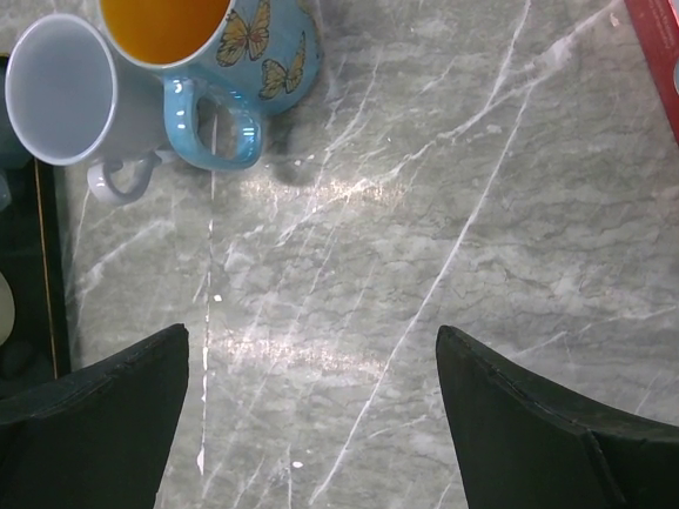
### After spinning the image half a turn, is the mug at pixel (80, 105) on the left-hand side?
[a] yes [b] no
b

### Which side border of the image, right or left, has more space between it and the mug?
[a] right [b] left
a

